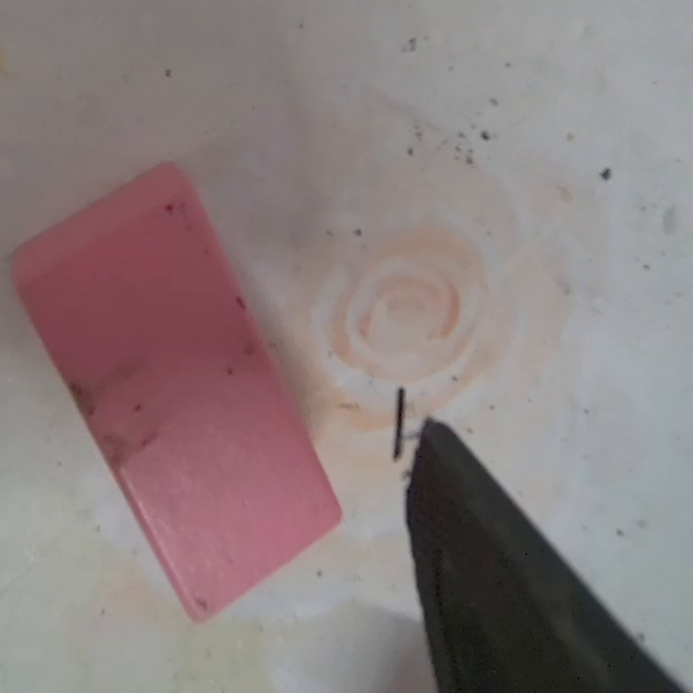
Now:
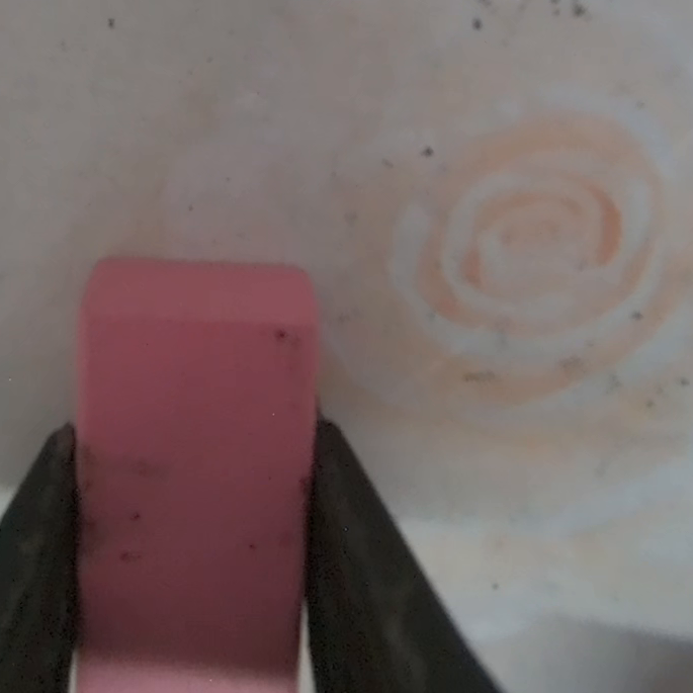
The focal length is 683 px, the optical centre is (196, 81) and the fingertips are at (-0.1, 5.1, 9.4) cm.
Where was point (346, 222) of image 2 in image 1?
[292, 270]
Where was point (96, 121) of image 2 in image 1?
[133, 146]
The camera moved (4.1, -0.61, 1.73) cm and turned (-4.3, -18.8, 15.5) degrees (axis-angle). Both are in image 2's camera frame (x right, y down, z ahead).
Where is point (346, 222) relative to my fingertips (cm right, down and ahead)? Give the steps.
In image 1: (292, 270)
Lens distortion: small
Without the rotation = (292, 270) rotated by (4.3, 18.8, -15.5) degrees = (582, 167)
Shift in x = 582 - 346 = 236 px
Pixels from centre = 582 - 196 = 386 px
Depth = (focal length * move right - pixels from centre * move ahead) / shift = (683 * 4.1 - 386 * 1.73) / 236 = (2800.3 - 667.78) / 236 = 2132.52 / 236 = 9.0 cm
Right of the camera ≈ 2.0 cm
Down from the camera ≈ 1.7 cm
Offset = (right, down, depth) - fingertips = (2.0, 1.7, 9.0) - (-0.1, 5.1, 9.4) = (2.1, -3.4, -0.4) cm
Would the fingertips close on that exact spot? no
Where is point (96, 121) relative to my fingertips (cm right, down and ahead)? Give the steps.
In image 1: (133, 146)
Lens distortion: small
Without the rotation = (133, 146) rotated by (4.3, 18.8, -15.5) degrees = (371, 80)
Shift in x = 371 - 96 = 275 px
Pixels from centre = 371 - 196 = 175 px
Depth = (focal length * move right - pixels from centre * move ahead) / shift = (683 * 4.1 - 175 * 1.73) / 275 = (2800.3 - 302.75) / 275 = 2497.55 / 275 = 9.1 cm
Right of the camera = (x - centre x) * depth / focal length = (96 - 196) * 9.1 / 683 = -1.3 cm
Down from the camera = (y - centre y) * depth / focal length = (121 - 81) * 9.1 / 683 = 0.5 cm
Offset = (right, down, depth) - fingertips = (-1.3, 0.5, 9.1) - (-0.1, 5.1, 9.4) = (-1.2, -4.6, -0.3) cm
Would the fingertips close on that exact spot? no
